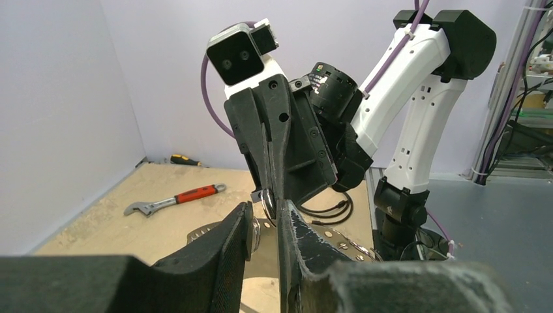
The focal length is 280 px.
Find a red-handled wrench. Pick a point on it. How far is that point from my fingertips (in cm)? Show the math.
Where the fingertips would meet: at (265, 205), depth ≈ 14.8 cm
Red-handled wrench: at (149, 208), depth ≈ 68.8 cm
Ahead = object depth − fingertip depth = 68.8 − 14.8 = 54.0 cm
Right of the fingertips ≈ -31.8 cm
Down from the fingertips ≈ 9.8 cm
Straight-line distance = √(ahead² + right² + down²) = √(54.0² + (-31.8)² + 9.8²) = 63.4 cm
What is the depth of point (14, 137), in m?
0.573
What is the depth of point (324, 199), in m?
0.718
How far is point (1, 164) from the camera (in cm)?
55.3
